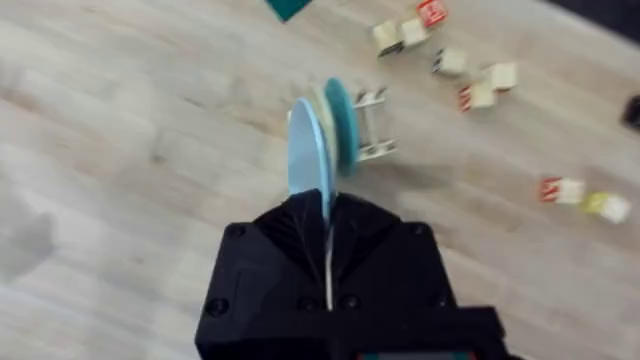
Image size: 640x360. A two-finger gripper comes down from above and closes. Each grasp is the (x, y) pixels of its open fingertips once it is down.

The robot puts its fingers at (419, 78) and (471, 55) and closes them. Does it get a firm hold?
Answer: Yes

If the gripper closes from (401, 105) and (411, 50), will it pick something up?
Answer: No

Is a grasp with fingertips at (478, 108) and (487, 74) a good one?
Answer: No

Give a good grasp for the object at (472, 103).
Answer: [[483, 120], [486, 60]]

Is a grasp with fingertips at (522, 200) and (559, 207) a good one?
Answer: No

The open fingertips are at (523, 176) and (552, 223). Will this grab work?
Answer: No

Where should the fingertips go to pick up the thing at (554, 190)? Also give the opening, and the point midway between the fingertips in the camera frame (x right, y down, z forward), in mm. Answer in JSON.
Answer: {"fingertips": [[538, 169], [568, 215]], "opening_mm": 76, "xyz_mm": [312, 24, 498]}

